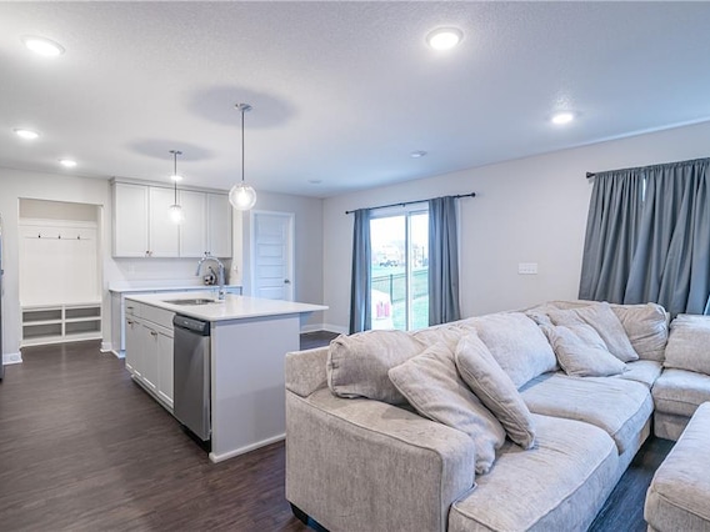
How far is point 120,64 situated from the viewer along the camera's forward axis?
7.62ft

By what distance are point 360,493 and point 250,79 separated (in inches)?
96.8

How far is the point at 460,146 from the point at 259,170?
2.55m

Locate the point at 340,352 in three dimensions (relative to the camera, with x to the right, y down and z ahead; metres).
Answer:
(-0.07, 0.40, 1.82)

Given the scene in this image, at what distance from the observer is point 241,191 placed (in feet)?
10.8

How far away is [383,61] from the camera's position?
233cm

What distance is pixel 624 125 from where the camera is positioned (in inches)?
138

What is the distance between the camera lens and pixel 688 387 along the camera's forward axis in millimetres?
2580

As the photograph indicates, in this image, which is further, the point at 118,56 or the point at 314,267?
the point at 314,267

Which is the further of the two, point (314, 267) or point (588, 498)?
point (314, 267)

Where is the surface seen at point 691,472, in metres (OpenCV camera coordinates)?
(1.30, 0.80, 1.54)

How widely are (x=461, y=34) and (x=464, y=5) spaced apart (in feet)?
0.76

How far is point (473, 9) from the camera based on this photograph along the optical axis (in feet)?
6.09

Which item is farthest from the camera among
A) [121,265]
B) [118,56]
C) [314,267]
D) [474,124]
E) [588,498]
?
[314,267]

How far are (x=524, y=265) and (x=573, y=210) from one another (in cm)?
77

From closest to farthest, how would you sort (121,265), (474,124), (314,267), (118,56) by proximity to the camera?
(118,56), (474,124), (121,265), (314,267)

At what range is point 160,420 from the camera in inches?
124

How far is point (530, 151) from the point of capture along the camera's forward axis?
4.30m

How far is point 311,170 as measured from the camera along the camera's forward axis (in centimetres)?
510

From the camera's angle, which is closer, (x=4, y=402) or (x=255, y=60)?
(x=255, y=60)

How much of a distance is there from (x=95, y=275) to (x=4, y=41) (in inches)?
201

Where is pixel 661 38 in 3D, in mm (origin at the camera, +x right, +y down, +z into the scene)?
(1640, -1221, 2129)

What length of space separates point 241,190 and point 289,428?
2.08 m
